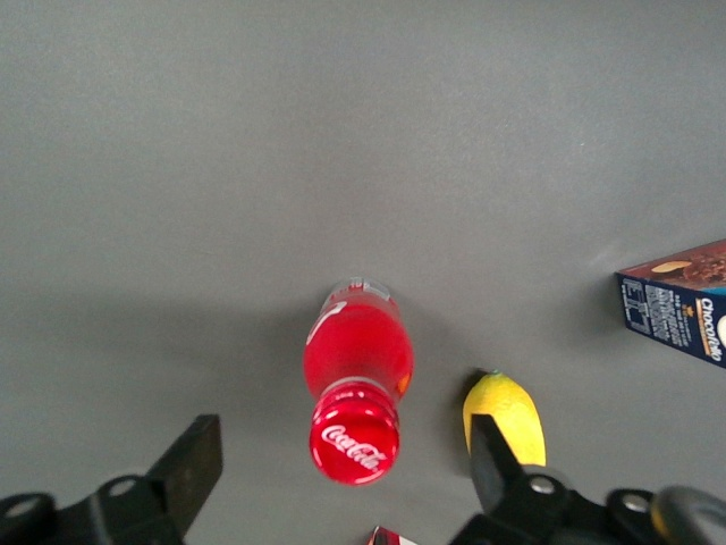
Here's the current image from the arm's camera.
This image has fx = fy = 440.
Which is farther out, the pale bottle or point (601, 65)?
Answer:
This photo doesn't show any pale bottle.
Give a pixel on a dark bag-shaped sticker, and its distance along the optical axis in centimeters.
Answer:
I'd need a view that shows the dark bag-shaped sticker, and this one doesn't.
Find the distance between point (626, 386) and the camera.
Answer:
32.6 centimeters
Say the depth of the bottle.
Answer:
18.0 centimeters
